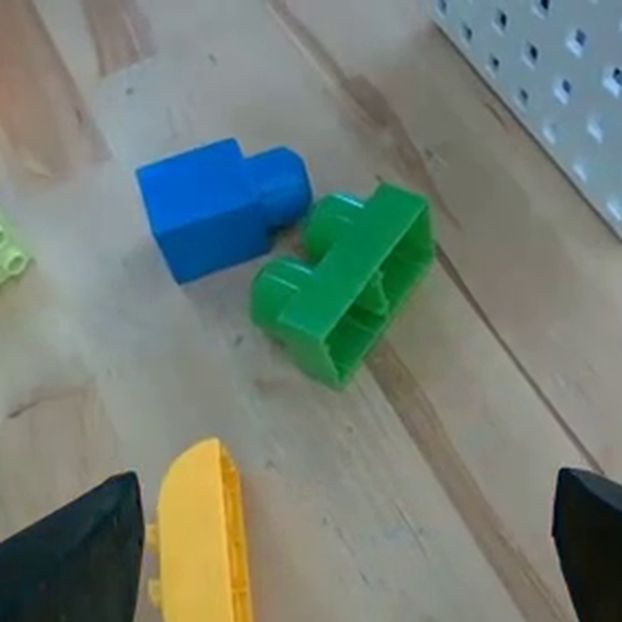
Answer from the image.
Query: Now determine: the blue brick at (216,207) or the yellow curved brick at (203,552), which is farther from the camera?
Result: The blue brick sits farther back.
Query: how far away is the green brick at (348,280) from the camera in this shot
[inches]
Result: Estimated at 9 inches.
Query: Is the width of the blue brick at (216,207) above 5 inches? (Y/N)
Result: N
